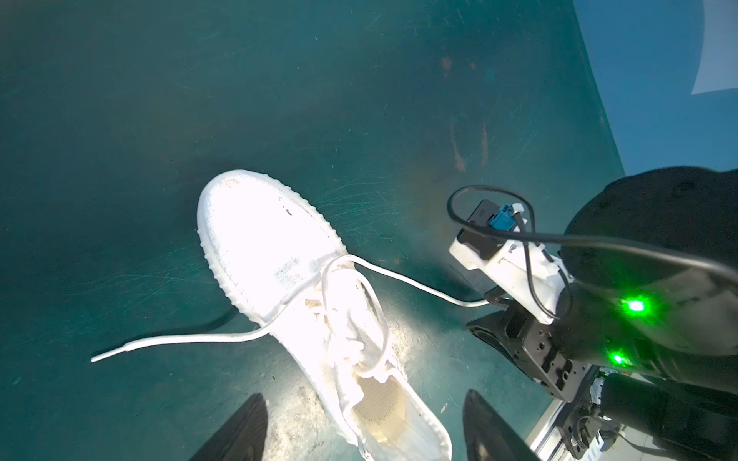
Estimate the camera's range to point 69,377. Around 166 millimetres.
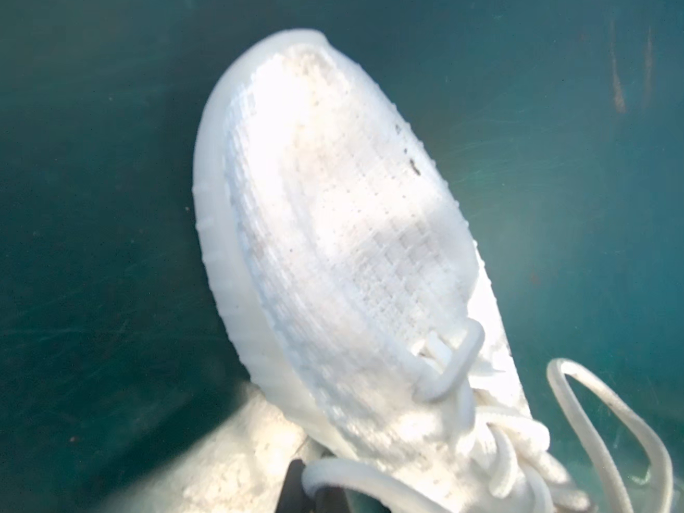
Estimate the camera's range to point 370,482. Around 85 millimetres.
